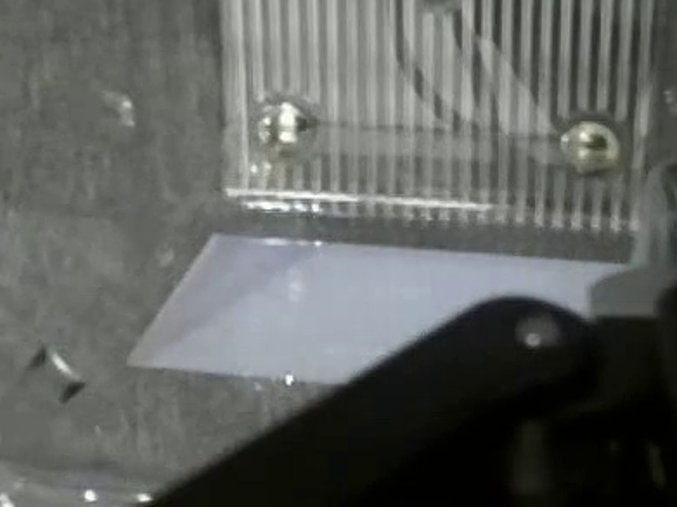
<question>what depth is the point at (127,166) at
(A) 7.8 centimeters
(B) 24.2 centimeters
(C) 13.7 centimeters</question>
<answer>B</answer>
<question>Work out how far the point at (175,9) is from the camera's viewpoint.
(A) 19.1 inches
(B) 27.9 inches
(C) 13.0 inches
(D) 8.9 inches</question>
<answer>D</answer>
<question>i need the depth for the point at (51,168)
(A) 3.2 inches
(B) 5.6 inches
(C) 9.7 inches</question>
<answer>C</answer>
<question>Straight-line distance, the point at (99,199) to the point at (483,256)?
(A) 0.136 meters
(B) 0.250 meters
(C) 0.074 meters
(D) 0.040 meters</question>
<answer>C</answer>
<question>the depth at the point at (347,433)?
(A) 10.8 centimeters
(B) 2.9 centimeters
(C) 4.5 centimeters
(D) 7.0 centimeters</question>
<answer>A</answer>
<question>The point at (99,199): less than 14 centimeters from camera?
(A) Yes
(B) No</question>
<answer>B</answer>
